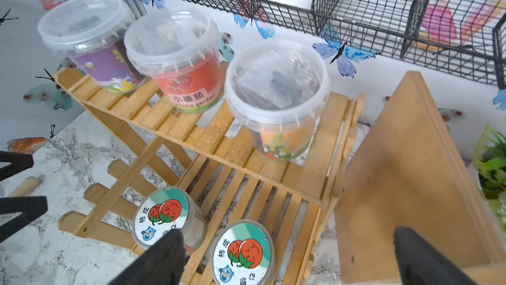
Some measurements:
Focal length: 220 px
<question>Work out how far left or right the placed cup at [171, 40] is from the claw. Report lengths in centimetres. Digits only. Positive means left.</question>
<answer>+8.8</answer>
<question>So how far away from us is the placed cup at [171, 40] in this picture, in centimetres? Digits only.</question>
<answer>16.9</answer>
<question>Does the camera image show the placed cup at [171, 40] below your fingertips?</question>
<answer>no</answer>
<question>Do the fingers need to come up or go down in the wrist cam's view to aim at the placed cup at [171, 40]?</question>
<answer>up</answer>
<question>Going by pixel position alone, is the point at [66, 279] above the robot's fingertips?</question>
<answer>no</answer>
